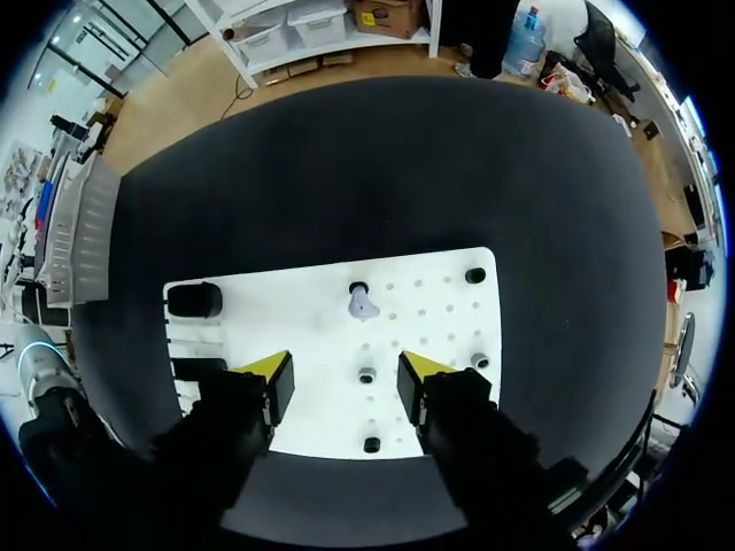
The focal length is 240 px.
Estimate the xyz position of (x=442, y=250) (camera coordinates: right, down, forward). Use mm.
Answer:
(64, -12, 165)

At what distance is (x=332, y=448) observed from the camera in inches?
6.08

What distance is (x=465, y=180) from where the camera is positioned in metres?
0.167

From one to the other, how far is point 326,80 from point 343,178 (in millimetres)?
1356

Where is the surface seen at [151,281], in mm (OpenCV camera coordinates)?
(-232, 16, 207)

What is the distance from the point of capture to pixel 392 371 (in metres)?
0.156

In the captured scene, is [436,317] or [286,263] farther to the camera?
[286,263]

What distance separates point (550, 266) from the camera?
0.490ft

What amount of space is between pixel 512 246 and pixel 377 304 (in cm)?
11.4

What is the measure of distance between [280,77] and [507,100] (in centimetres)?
150.0

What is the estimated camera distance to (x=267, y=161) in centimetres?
19.6

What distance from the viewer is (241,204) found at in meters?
0.195

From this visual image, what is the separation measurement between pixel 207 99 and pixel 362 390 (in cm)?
204.7

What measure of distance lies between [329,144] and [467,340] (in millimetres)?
189

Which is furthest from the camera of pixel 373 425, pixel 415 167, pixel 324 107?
pixel 324 107

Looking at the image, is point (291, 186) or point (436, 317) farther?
point (291, 186)

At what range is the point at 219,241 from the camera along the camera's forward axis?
19.4 cm

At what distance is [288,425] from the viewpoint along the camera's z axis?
16.1 cm

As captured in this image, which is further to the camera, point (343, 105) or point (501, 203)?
point (343, 105)

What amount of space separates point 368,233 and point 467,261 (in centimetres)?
7.4

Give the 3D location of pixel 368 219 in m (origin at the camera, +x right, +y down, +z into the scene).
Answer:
(0.011, -0.035, 0.175)

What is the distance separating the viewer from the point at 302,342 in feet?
0.546

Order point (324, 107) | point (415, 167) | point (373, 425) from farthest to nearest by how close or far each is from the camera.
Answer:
point (324, 107) → point (415, 167) → point (373, 425)
